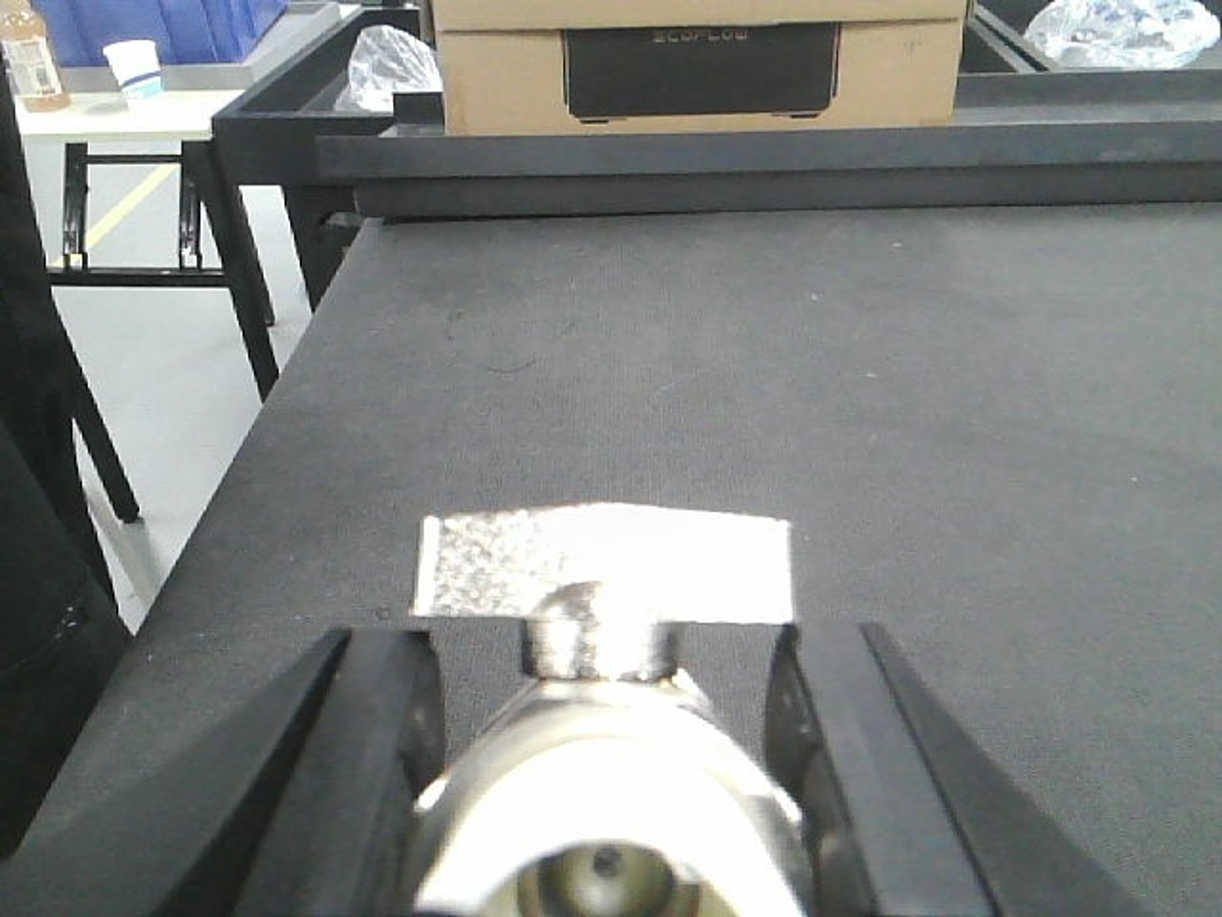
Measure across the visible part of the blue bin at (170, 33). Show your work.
Actual size: about 31.8 cm
Edge pixels: (50, 33), (264, 33)
Size in pixels = 264 - 50 = 214 px
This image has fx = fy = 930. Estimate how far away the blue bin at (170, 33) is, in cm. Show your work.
Distance = focal length * actual size / size in pixels = 930 * 31.8 / 214 = 138.2 cm
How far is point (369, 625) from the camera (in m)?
0.494
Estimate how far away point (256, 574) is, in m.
0.532
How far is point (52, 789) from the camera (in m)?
0.428
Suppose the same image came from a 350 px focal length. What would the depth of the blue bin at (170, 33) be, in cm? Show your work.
Distance = focal length * actual size / size in pixels = 350 * 31.8 / 214 = 52.0 cm
